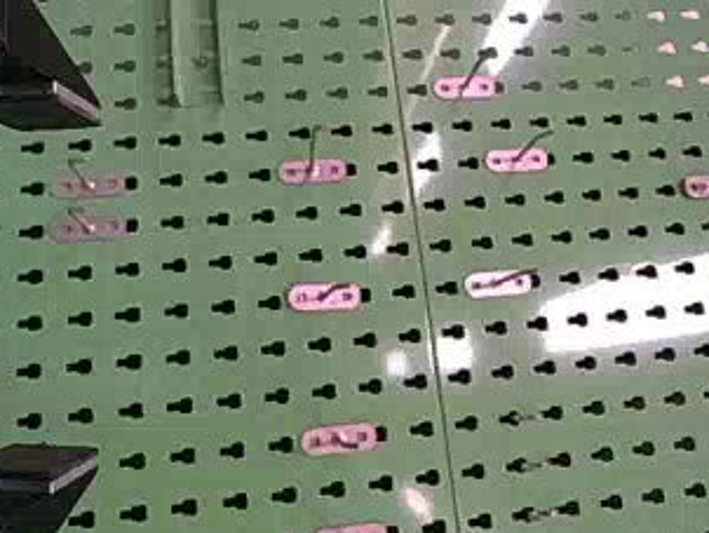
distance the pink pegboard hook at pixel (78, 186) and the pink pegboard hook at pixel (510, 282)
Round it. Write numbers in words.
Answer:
Fifty-two centimetres
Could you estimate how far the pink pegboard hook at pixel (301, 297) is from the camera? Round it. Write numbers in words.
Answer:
Fifty-eight centimetres
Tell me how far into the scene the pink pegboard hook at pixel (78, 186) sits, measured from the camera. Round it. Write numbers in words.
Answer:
Fifty-nine centimetres
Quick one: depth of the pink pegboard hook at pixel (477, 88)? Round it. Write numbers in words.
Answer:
Sixty-six centimetres
